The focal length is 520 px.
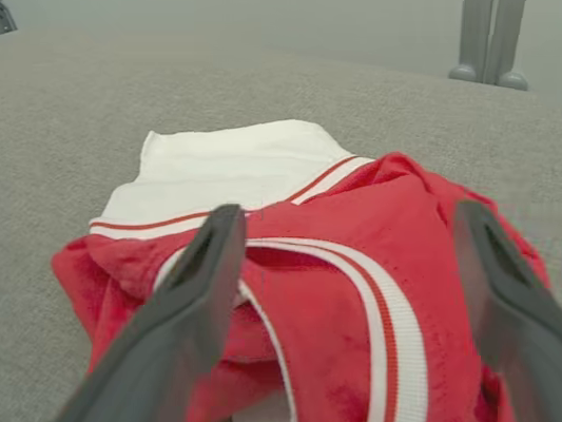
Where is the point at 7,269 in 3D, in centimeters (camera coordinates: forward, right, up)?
(29.9, -14.7, -3.1)

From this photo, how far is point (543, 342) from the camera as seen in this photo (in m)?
0.073

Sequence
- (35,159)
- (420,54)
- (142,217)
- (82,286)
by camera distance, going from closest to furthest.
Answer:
(82,286) < (142,217) < (35,159) < (420,54)

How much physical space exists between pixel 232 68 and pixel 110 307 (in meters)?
0.288

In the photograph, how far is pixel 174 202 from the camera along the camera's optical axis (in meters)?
0.282

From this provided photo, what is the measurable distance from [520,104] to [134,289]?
1.024ft

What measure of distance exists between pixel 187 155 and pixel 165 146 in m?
0.022

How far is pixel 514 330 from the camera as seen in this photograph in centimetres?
7.8

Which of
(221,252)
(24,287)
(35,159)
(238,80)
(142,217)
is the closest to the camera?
(221,252)

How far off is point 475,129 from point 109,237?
9.66 inches

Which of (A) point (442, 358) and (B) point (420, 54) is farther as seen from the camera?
(B) point (420, 54)

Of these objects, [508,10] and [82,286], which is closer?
[82,286]

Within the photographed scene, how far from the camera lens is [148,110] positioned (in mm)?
407

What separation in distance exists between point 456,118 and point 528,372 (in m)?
0.317

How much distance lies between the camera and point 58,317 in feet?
0.882

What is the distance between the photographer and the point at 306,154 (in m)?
0.324

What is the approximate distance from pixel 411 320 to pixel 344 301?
2.2 centimetres

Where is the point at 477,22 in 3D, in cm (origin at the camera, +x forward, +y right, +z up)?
(64.6, 25.7, 24.6)

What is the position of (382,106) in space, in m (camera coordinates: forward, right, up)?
(0.384, 0.077, 0.079)

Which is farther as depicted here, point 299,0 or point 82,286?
point 299,0

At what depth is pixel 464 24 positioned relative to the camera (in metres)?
0.656

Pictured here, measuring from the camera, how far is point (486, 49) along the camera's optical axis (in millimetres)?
663

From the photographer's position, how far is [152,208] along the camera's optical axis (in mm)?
273
